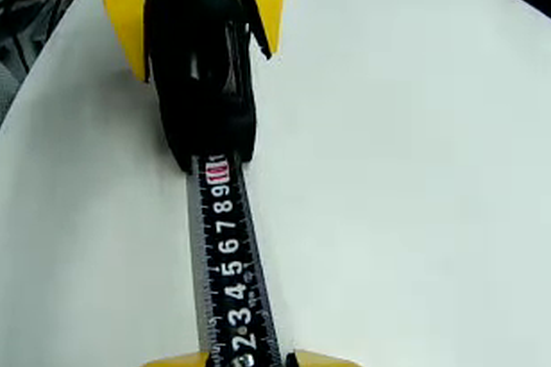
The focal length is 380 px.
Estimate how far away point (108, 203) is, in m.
0.18
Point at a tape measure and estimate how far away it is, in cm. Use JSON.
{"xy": [235, 299], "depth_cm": 12.8}
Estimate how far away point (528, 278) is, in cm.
13.4
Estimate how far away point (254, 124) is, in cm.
17.4
